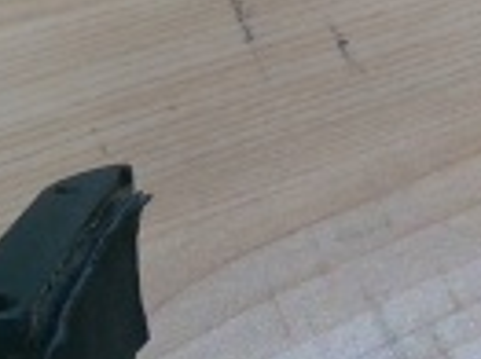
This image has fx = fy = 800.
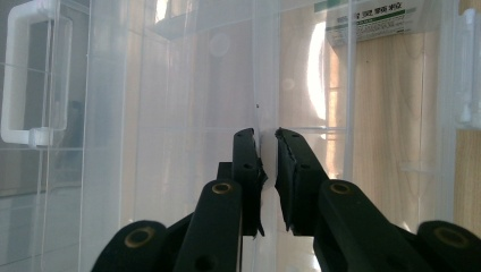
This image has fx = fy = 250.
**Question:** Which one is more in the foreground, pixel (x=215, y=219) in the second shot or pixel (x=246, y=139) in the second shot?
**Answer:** pixel (x=215, y=219) in the second shot

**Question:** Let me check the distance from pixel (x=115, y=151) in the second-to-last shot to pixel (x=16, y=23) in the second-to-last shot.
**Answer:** 4.9 centimeters

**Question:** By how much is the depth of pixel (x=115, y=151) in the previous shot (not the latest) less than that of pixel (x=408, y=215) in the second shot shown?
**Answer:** 3.6 centimeters

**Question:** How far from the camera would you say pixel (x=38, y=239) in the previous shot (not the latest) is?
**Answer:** 8.5 centimeters

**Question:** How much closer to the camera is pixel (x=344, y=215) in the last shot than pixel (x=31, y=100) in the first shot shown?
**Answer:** 13.7 centimeters

